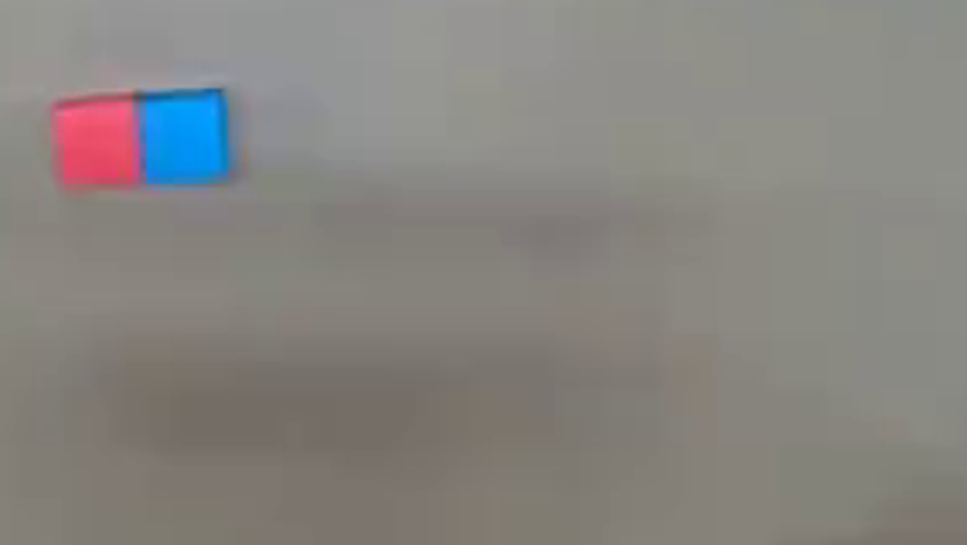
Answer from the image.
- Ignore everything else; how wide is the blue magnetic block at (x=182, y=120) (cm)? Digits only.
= 3.7
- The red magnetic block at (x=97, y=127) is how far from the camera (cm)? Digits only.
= 56.9
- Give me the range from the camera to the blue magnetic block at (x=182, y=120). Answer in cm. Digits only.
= 55.5
